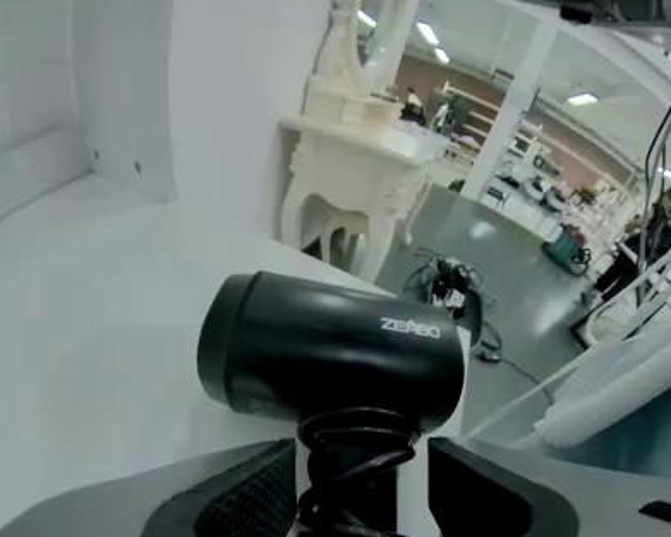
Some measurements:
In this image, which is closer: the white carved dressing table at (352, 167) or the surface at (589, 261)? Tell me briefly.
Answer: Closer: the white carved dressing table at (352, 167)
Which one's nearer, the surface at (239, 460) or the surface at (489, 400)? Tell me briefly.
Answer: It looks like the surface at (239, 460) is nearer.
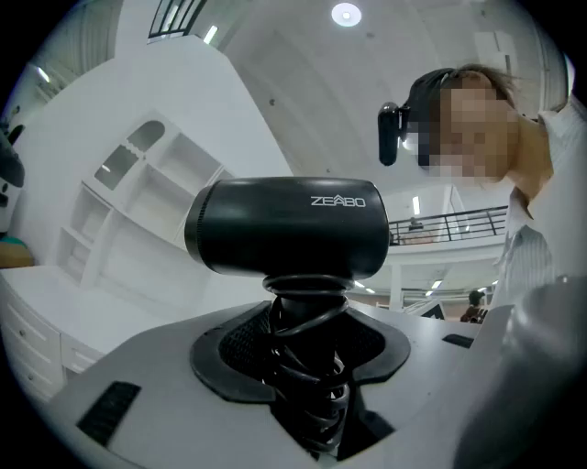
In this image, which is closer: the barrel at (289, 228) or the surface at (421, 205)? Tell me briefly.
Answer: Closer: the barrel at (289, 228)
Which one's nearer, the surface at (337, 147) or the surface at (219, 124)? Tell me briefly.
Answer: It looks like the surface at (219, 124) is nearer.
